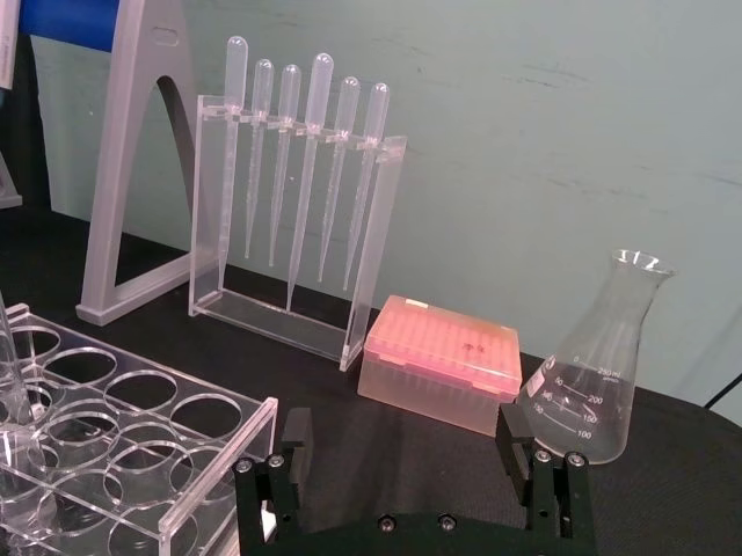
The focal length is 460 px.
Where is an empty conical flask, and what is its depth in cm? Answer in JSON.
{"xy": [590, 382], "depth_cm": 31.9}
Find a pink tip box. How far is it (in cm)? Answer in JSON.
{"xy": [441, 360], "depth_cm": 32.7}
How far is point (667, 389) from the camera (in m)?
0.76
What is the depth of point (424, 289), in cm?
80.3
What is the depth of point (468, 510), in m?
0.28
